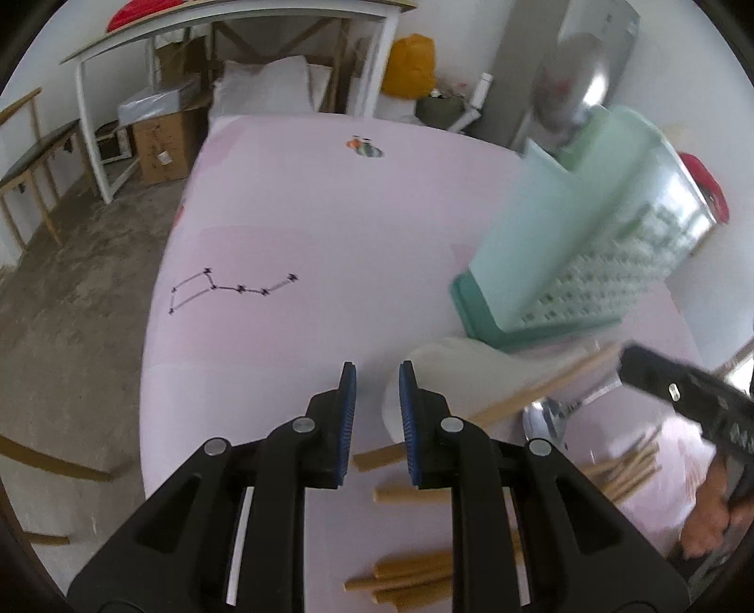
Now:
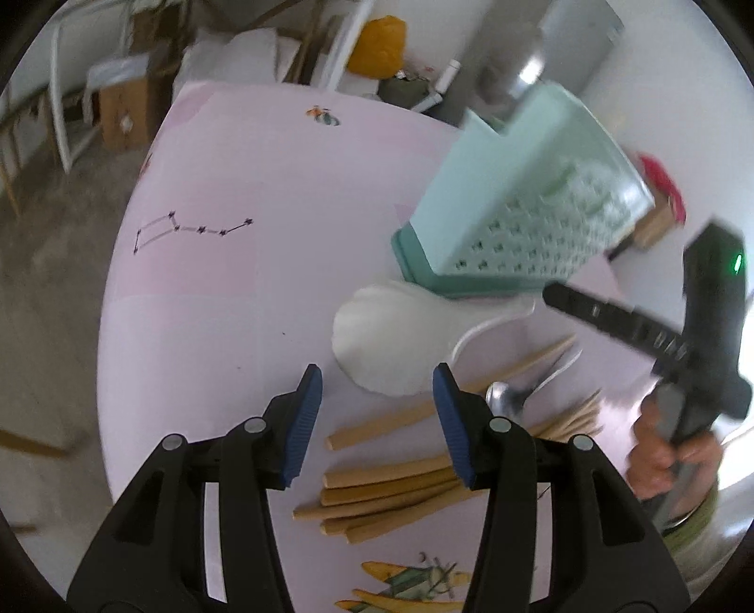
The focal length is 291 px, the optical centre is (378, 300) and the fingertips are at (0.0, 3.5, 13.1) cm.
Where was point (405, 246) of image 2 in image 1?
[465, 297]
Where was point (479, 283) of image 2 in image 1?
[543, 331]
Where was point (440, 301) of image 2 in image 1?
[505, 361]
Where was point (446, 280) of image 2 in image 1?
[511, 334]
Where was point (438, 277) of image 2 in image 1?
[503, 333]
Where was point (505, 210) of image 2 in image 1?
[579, 259]
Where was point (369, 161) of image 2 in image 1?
[420, 198]
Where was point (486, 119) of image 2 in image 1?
[551, 151]
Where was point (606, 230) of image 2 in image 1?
[672, 258]
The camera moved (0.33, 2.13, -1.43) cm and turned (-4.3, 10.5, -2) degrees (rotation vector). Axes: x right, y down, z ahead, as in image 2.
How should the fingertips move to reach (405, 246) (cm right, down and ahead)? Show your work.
In image 1: (465, 297)
Lens distortion: small
With the camera's turn undone = (465, 297) rotated by (4.3, -10.5, 2) degrees = (410, 278)
Disparity in y = 278 - 246 = 32 px
Pixels from centre = 278 - 300 = -22 px
Depth = (focal length * move down - pixels from centre * move ahead) / disparity = (291 * 2.13 - (-22) * (-1.43)) / 32 = (619.83 - 31.46) / 32 = 588.37 / 32 = 18.4 cm
Right of the camera = (x - centre x) * depth / focal length = (405 - 378) * 18.4 / 291 = 1.7 cm
Down from the camera = (y - centre y) * depth / focal length = (246 - 300) * 18.4 / 291 = -3.4 cm
From the fingertips = (right, down, depth) - fingertips = (1.7, -3.4, 18.4) - (0.0, 3.5, 13.1) = (1.7, -6.9, 5.3) cm
Between the fingers? no
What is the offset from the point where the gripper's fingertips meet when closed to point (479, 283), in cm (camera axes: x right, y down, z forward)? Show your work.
In image 1: (543, 331)
Lens distortion: too large to triangulate
Depth by eye: about 18.9 cm
Right of the camera: about 6.8 cm
Down from the camera: about -1.1 cm
From the fingertips = (right, down, depth) - fingertips = (6.8, -1.1, 18.9) - (0.0, 3.5, 13.1) = (6.8, -4.6, 5.8) cm
Between the fingers? no
